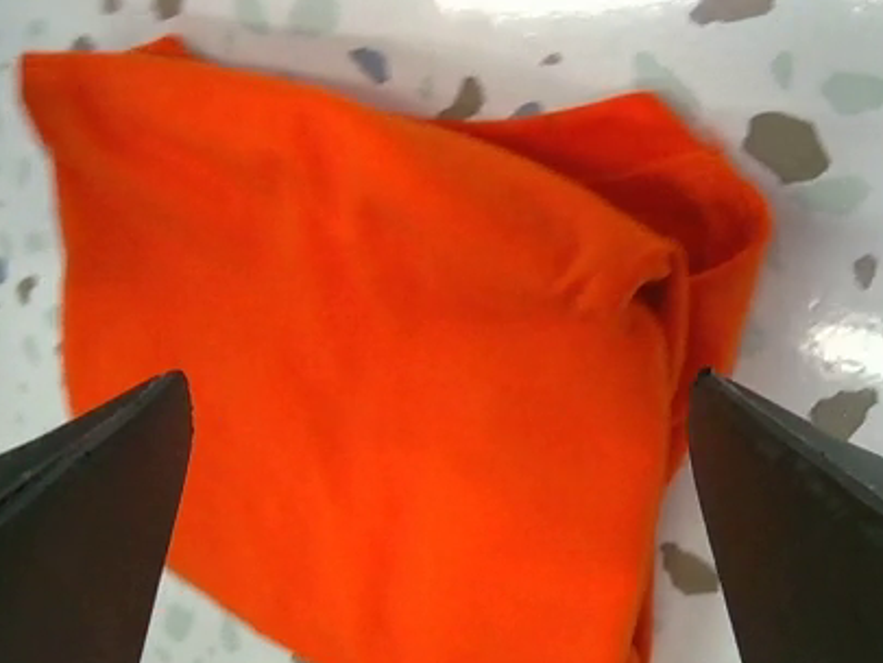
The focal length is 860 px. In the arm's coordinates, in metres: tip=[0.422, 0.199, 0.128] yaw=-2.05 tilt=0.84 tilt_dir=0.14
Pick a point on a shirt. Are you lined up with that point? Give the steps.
Shirt: at (384, 343)
Going straight down, the gripper lands at: (601, 309)
Gap right in the image ≈ -0.069 m
Gap up in the image ≈ -0.021 m
Image right, in the arm's axes = (cos(yaw), sin(yaw)) = (cos(-2.05), sin(-2.05)) = (-0.461, -0.887)
Image up, in the arm's axes = (-sin(yaw), cos(yaw)) = (0.887, -0.461)
Move = gap right · image right + gap up · image up = -0.069 · (-0.461, -0.887) + (-0.021) · (0.887, -0.461) = (0.013, 0.071) m
Goal = tip + move = (0.422, 0.199) + (0.013, 0.071) = (0.435, 0.270) m
Distance to move = √(0.013² + 0.071²) = 0.072 m
Lined up (within 0.02 m)? 0.072 ≥ 0.02, so no
